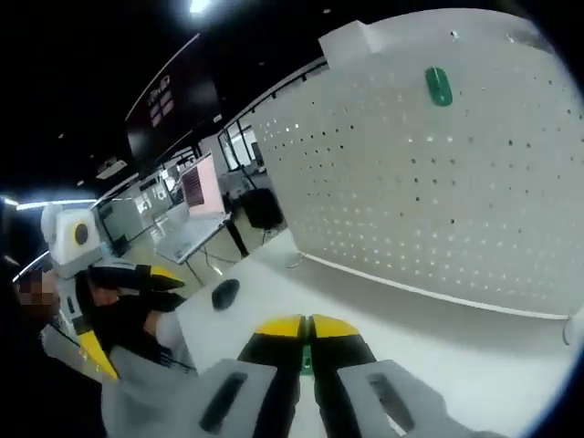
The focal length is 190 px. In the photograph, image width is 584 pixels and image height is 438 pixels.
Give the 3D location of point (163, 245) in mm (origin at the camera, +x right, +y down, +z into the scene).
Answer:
(-612, 96, 675)

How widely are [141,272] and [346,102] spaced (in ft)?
1.12

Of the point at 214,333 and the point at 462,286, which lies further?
the point at 214,333

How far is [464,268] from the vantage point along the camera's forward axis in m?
0.20

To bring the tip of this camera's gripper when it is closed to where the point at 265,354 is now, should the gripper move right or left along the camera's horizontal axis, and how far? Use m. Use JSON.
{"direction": "left", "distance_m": 0.027}

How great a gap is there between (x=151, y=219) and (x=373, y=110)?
671.0cm

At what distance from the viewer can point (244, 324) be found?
35.0cm

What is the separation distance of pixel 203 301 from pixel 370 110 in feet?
1.84

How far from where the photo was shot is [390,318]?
0.27 metres

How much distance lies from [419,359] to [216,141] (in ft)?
22.67

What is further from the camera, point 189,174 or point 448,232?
point 189,174

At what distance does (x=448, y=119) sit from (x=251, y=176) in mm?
2882

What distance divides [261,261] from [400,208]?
1.386 feet

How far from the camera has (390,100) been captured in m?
0.18

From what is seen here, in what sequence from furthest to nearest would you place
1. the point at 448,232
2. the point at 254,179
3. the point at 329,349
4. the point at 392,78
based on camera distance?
the point at 254,179
the point at 448,232
the point at 392,78
the point at 329,349

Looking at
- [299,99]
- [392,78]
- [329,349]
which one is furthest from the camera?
[299,99]

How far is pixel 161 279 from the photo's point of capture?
0.18 m

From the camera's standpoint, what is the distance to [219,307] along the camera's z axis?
40.7 cm

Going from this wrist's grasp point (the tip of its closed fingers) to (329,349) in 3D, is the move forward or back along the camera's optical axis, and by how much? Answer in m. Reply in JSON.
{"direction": "back", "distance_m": 0.061}

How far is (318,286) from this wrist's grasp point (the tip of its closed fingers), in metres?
0.28

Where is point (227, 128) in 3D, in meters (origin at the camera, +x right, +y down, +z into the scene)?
(-2.586, -3.224, 5.571)

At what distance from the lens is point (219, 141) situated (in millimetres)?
5649

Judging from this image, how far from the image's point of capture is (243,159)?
18.961ft

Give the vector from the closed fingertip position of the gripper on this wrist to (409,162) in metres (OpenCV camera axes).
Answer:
(0.117, -0.130, 0.076)

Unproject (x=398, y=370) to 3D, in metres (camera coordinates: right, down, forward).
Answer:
(0.033, 0.051, 0.047)

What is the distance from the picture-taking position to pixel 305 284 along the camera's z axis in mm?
413
